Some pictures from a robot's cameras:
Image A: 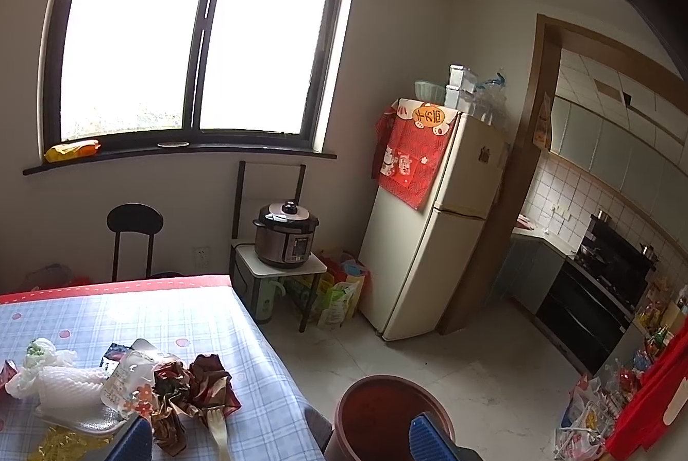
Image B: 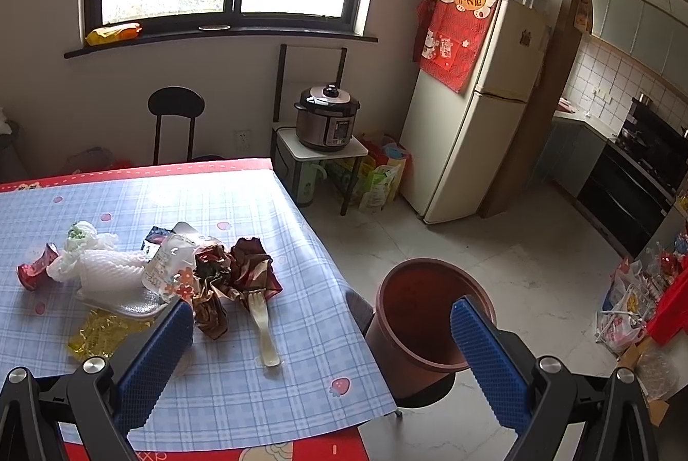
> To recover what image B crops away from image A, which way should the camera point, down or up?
up
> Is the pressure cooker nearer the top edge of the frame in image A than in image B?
no
